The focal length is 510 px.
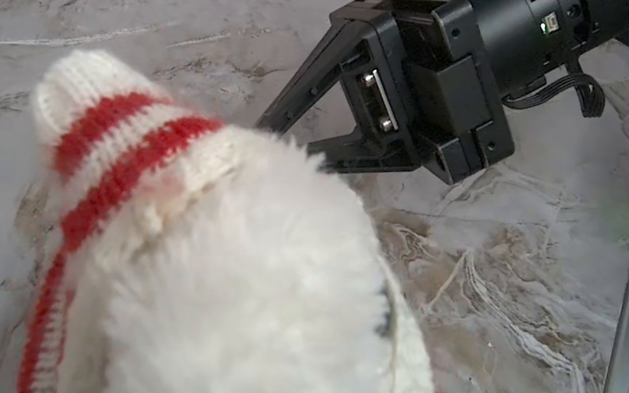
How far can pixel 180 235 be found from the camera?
71mm

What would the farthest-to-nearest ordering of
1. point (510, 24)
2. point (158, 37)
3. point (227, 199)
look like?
1. point (158, 37)
2. point (510, 24)
3. point (227, 199)

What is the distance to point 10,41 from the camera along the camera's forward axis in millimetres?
472

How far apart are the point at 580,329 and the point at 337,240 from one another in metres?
0.35

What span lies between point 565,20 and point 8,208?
37.0 cm

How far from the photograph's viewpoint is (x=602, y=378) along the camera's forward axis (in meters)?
0.36

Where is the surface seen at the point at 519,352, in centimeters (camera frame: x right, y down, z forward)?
(12.6, 9.1, 35.8)

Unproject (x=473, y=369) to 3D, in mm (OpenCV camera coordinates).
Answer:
(95, 99, 347)

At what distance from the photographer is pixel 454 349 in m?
0.35

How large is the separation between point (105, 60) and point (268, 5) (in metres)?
0.47

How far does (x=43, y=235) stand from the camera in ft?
1.17

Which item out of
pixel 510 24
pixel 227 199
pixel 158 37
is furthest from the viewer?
pixel 158 37

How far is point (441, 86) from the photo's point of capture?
0.687 ft

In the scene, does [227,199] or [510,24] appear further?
[510,24]

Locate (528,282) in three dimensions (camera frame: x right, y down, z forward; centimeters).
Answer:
(14.5, 5.4, 38.9)

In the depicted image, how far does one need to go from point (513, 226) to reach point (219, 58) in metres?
0.29

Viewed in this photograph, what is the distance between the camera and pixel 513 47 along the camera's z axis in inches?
8.88

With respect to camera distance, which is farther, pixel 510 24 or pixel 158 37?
pixel 158 37

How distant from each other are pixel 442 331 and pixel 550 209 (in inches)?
5.57

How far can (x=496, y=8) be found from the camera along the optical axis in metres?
0.22

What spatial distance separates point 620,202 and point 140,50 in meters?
0.43

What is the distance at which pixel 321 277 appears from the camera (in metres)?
0.08

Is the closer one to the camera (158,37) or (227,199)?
(227,199)
